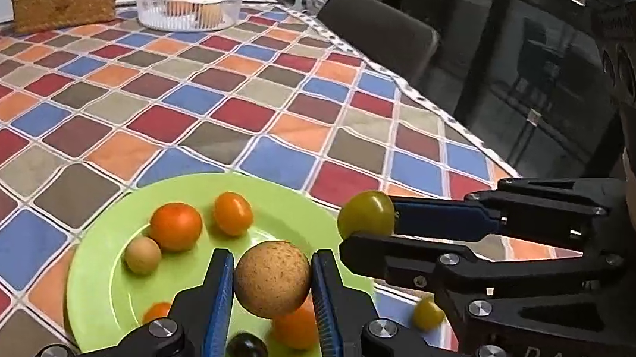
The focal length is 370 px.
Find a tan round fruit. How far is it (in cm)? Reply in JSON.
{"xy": [270, 279], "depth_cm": 11.2}
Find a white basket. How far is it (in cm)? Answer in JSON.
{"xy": [165, 14], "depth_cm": 70.5}
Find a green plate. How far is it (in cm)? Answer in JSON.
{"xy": [109, 301], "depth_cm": 22.3}
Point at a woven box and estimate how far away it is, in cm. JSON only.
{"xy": [72, 0], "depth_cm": 67.9}
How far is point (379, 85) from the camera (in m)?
0.622
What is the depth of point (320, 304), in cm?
10.3
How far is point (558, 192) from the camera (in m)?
0.132
